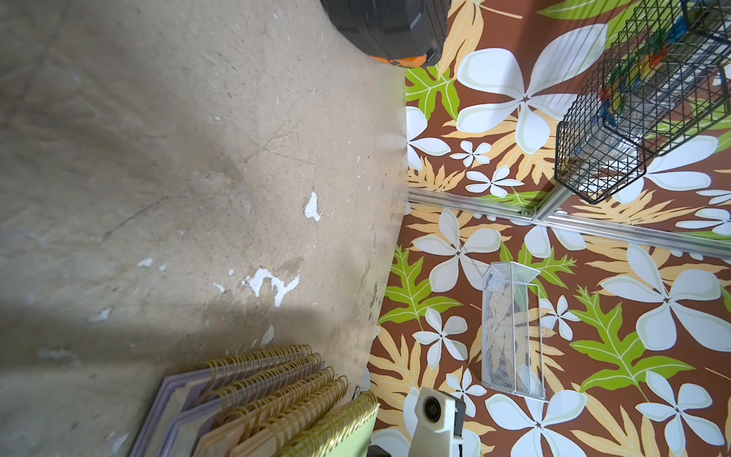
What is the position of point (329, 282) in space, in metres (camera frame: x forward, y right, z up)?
(0.288, -0.040, -0.057)

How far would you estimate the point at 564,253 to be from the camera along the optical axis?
0.710m

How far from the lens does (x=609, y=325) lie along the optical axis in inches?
24.55

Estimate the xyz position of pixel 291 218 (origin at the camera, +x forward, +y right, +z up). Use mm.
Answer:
(183, -53, 7)

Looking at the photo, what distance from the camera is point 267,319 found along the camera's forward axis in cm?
17.7

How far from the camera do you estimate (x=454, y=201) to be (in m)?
0.781

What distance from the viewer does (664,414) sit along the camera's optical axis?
538mm

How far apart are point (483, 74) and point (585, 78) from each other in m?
0.151

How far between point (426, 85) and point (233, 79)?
0.446m

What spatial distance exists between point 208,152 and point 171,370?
0.087m

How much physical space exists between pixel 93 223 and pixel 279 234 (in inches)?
3.90

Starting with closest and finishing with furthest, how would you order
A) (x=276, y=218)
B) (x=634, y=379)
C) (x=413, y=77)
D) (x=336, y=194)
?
(x=276, y=218)
(x=336, y=194)
(x=413, y=77)
(x=634, y=379)

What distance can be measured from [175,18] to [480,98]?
1.658 ft

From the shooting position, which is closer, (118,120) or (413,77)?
(118,120)

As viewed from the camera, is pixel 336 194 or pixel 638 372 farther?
pixel 638 372

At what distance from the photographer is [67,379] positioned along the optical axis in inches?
2.95

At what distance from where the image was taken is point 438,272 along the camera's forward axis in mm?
714

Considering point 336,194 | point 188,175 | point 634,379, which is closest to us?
point 188,175

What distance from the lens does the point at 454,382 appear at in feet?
1.967

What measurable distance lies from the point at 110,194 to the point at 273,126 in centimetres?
8.8

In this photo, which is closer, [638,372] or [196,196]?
[196,196]

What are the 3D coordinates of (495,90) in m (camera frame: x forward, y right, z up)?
(0.454, 0.230, 0.231)

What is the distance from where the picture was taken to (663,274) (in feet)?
2.171
